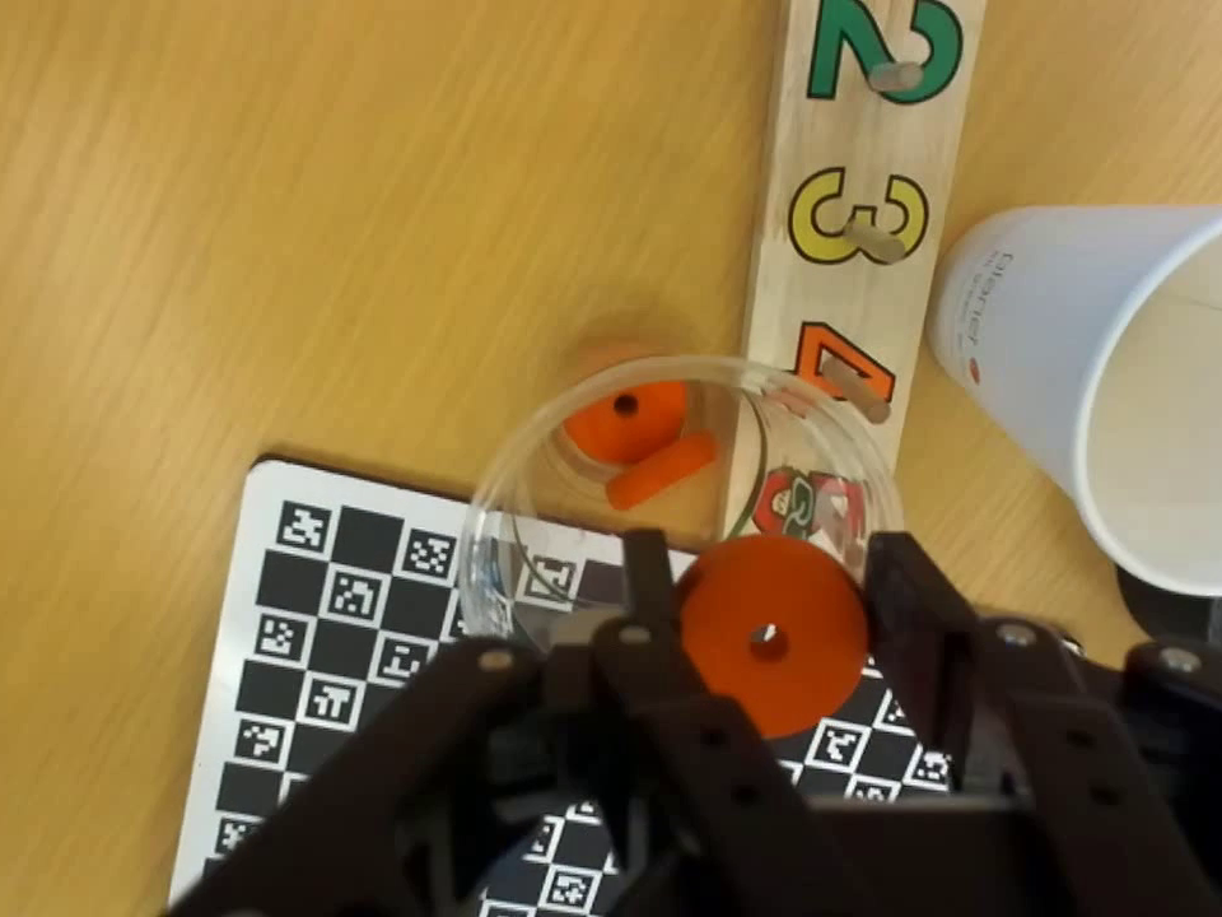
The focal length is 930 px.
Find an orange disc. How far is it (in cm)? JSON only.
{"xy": [777, 632], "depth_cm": 16.9}
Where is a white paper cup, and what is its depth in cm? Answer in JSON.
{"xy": [1172, 339], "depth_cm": 27.1}
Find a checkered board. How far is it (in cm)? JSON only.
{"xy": [340, 615], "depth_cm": 30.3}
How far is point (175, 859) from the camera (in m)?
0.345
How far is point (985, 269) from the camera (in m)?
0.257
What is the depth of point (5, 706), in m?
0.315
